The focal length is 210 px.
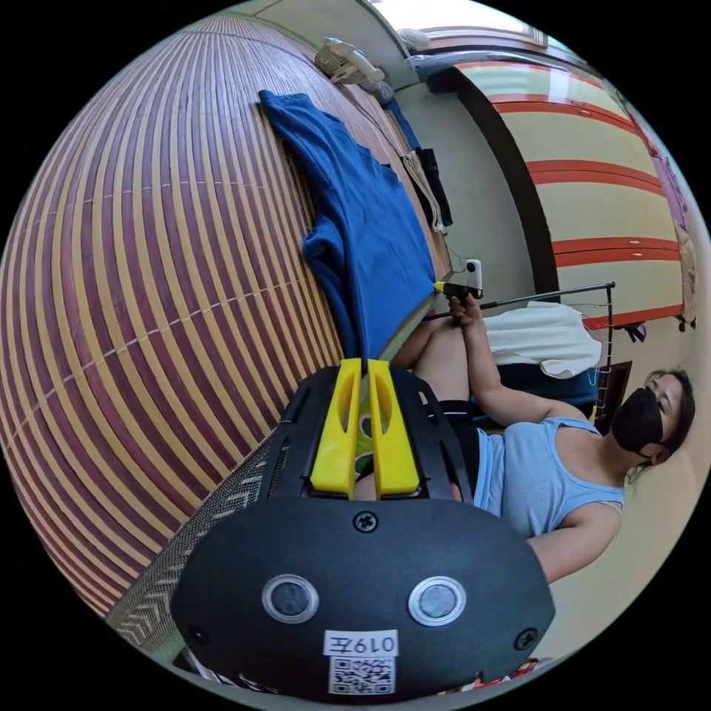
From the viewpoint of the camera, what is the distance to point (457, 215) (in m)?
1.943

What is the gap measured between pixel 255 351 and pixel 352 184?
43.7 cm

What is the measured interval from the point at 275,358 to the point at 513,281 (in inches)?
112.99

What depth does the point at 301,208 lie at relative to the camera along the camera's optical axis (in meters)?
0.222

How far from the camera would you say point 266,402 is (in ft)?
0.573

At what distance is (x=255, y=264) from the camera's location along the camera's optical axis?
0.169 m

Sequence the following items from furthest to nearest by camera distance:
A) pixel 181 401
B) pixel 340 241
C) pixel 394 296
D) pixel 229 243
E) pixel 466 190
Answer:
pixel 466 190 > pixel 394 296 > pixel 340 241 > pixel 229 243 > pixel 181 401

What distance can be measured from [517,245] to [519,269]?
0.300 m

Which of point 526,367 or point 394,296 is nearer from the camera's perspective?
point 394,296

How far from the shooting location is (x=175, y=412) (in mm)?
105

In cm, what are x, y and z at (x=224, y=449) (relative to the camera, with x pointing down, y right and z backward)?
(6.8, -10.5, -13.4)

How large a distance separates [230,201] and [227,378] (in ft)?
0.541

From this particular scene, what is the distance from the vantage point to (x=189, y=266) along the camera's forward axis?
116 millimetres

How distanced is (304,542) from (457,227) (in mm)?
2848

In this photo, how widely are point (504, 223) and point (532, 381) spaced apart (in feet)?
6.290

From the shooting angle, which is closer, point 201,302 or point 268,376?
point 201,302

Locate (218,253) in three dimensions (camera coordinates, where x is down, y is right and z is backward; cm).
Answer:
(-9.0, -11.7, -13.6)

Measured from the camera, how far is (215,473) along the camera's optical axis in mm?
122

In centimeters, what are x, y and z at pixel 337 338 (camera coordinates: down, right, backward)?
(-3.2, -2.9, -27.9)

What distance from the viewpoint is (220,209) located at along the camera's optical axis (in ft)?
0.426

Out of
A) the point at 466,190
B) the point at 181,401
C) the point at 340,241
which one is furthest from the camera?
the point at 466,190

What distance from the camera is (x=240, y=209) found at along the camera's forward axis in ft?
0.483

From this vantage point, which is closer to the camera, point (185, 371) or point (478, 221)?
point (185, 371)
